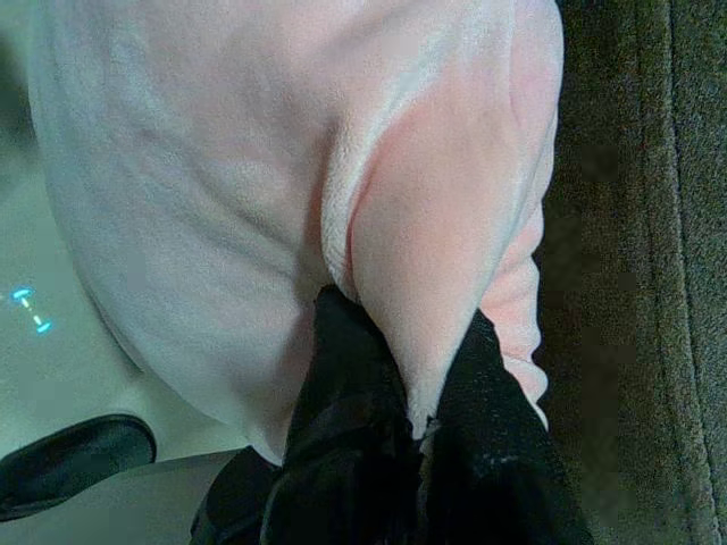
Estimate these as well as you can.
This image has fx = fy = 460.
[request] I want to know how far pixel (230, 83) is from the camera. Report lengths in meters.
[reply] Roughly 0.081 meters from the viewpoint.
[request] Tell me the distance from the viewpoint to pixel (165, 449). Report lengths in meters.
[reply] It's 0.531 meters away.
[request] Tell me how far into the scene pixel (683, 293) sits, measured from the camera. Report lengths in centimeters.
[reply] The camera is 19.7 centimeters from pixel (683, 293).
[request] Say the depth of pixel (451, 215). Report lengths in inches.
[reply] That's 2.6 inches.
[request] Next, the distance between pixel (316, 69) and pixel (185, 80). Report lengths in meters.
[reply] Looks like 0.028 meters.
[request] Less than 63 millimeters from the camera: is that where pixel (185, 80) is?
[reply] no
